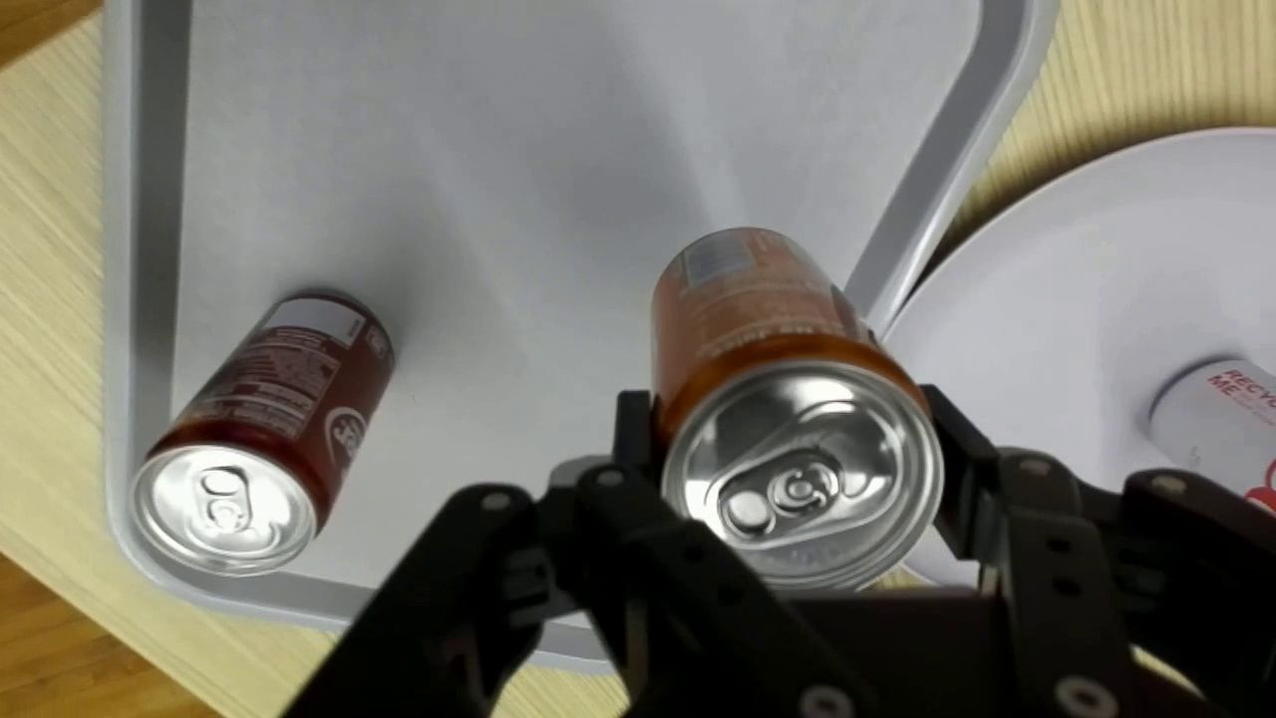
> What is the maximum extent of the dark red can at pixel (283, 384) (millimeters)?
Around 113 millimetres long.
> Report the depth value at the orange can at pixel (753, 299). (Unit: millimeters)
Maybe 161 millimetres.
> open gripper how much for the dark red can at pixel (283, 384) (millimeters)?
That'd be about 57 millimetres.
> Which is nearer to the camera, would you say: the dark red can at pixel (283, 384) or the silver can at pixel (1220, 414)?
Closer: the dark red can
